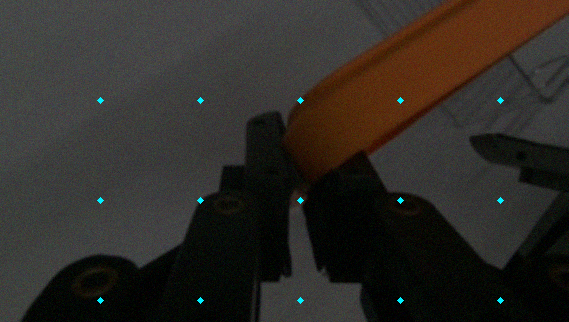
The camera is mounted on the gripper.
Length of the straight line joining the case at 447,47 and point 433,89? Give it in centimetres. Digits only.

0.9

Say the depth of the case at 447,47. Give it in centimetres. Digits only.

8.4

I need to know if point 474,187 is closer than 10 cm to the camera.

No

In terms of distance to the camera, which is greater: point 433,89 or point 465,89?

point 465,89

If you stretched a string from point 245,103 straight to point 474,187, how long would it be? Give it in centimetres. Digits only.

18.8

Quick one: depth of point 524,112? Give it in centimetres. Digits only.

33.7

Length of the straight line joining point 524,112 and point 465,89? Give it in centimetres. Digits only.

6.3

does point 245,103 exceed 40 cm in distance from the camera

No

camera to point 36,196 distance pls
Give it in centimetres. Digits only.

21.1

